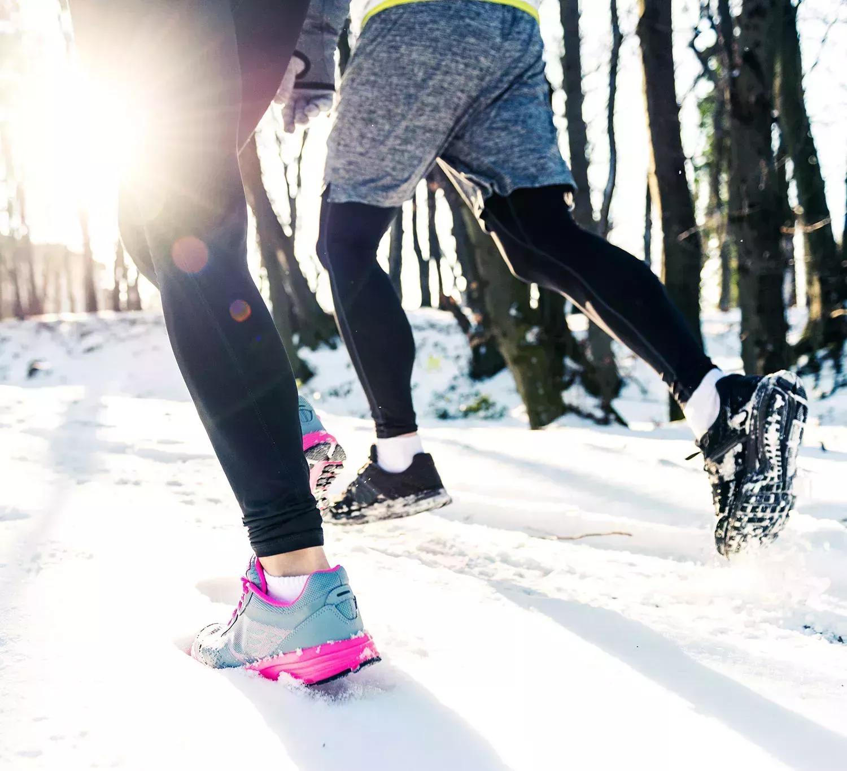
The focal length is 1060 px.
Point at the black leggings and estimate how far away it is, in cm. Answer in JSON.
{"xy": [532, 261], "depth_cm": 186.4}
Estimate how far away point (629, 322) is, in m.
1.749
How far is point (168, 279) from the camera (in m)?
1.394
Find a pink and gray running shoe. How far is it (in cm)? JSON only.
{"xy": [291, 631], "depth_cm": 133.5}
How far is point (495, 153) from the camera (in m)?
1.872
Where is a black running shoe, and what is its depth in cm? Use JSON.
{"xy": [755, 457], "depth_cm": 161.5}
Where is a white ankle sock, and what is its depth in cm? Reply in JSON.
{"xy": [704, 404], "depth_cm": 167.0}
